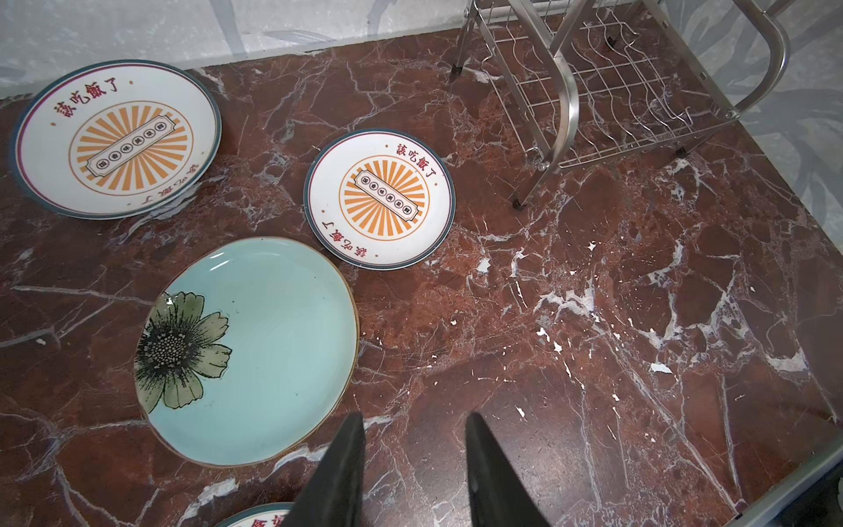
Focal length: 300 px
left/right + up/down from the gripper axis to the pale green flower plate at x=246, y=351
Left: 17.2 cm, then down: 11.8 cm

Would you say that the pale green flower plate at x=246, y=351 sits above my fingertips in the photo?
Yes

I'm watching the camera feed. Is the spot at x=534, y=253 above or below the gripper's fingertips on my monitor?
Above

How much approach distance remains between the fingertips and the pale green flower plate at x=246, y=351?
Around 16.2 cm

